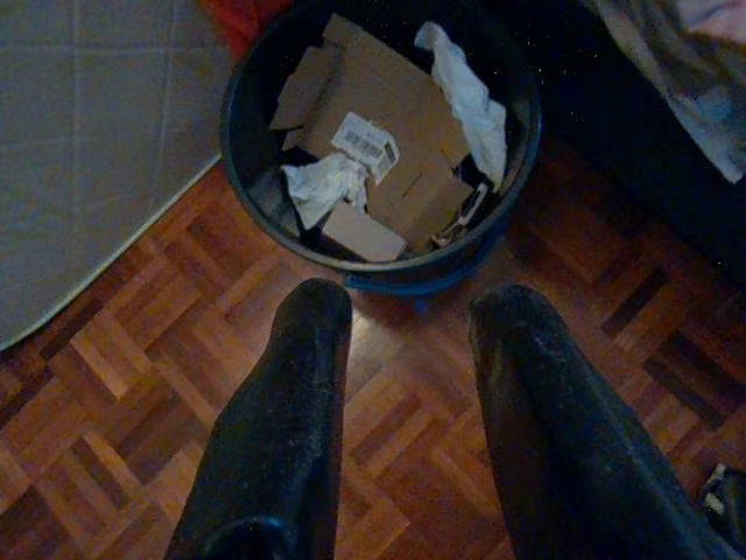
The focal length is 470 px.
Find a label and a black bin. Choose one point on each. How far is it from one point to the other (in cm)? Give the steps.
Label: pixel (366, 142), depth ~ 52.7 cm
Black bin: pixel (252, 152), depth ~ 45.4 cm
Offset across the image ~ 11.3 cm
Depth offset = 52.7 - 45.4 = 7.3 cm
Straight-line distance = sqrt(offset across the image**2 + depth offset**2) = sqrt(11.3**2 + 7.3**2) = 13.5 cm
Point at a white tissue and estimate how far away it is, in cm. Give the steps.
Location: (480, 116)
Edge pixels: (432, 22), (505, 166)
Size in the image = sqrt((505 - 432)**2 + (166 - 22)**2) = 161 px
Physical size ~ 15.0 cm
Distance = focal length * physical size / size in the image = 470 * 15.0 / 161 = 43.8 cm
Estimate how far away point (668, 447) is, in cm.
59.2
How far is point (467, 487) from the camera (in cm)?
60.4
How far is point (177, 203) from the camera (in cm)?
69.5
